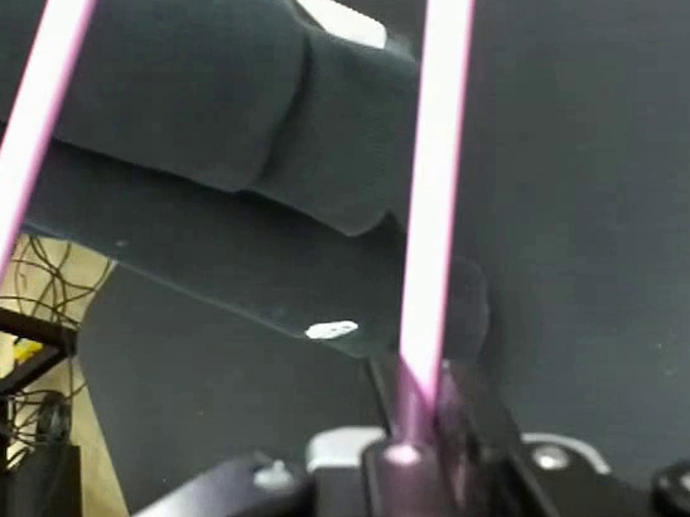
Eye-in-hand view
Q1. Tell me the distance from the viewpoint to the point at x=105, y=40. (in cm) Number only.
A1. 30.0

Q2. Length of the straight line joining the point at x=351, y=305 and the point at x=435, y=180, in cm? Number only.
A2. 26.3

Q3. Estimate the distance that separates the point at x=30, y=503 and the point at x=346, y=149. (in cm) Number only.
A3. 206.2

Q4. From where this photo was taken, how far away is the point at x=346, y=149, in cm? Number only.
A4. 35.9

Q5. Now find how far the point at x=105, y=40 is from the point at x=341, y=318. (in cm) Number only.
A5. 17.8

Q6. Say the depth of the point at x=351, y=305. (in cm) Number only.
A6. 42.3

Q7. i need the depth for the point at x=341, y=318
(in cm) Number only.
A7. 42.7

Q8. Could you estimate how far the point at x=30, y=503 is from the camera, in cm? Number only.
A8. 216.4

